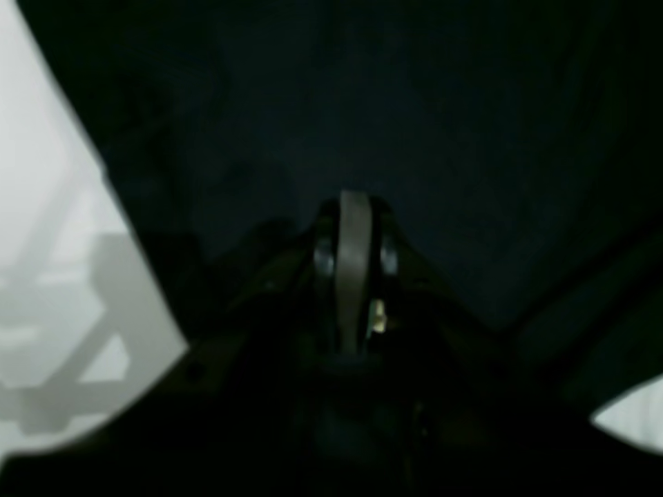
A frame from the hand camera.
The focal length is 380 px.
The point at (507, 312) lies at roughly 23 cm from the camera.
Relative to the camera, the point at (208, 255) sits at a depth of 19 cm.
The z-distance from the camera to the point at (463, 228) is 22 cm.
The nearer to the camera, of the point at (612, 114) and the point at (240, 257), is the point at (240, 257).
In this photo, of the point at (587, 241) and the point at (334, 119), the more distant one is the point at (587, 241).
